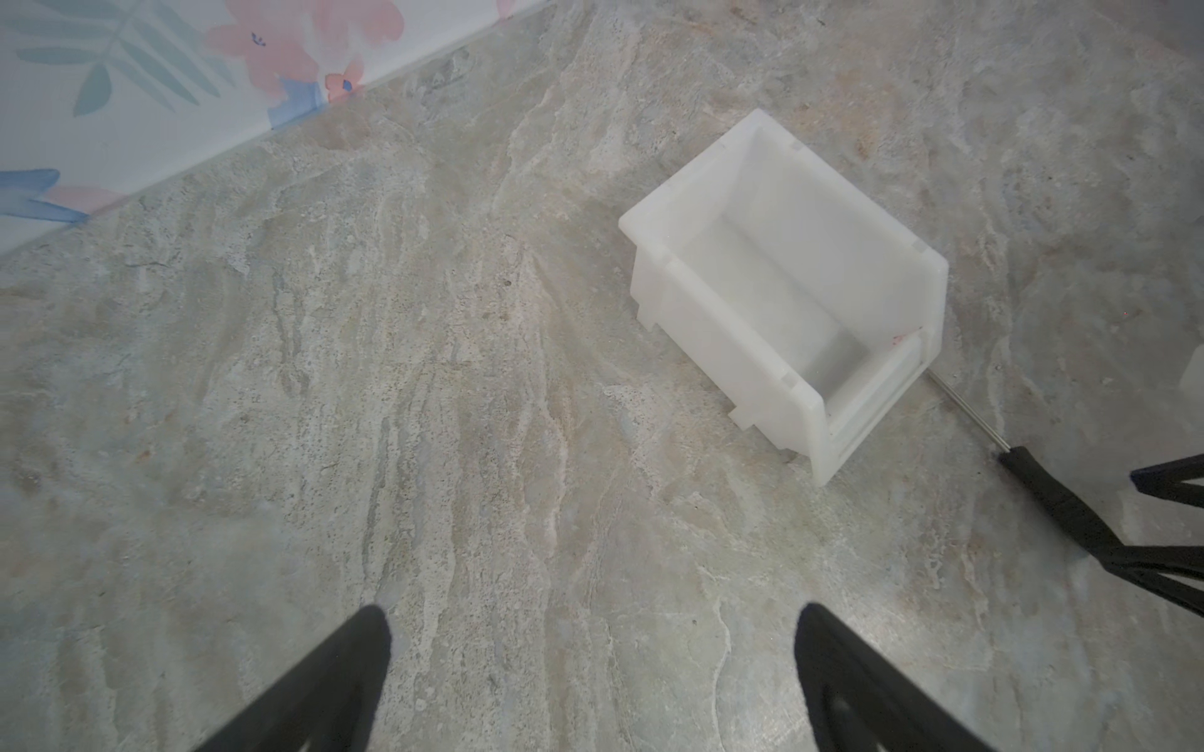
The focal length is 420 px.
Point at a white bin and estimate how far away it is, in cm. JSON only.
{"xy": [792, 286], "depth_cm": 30.0}
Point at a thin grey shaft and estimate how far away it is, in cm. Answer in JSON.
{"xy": [934, 377], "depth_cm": 28.2}
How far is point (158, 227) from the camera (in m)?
0.319
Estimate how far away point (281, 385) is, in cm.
28.3
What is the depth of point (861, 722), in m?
0.074
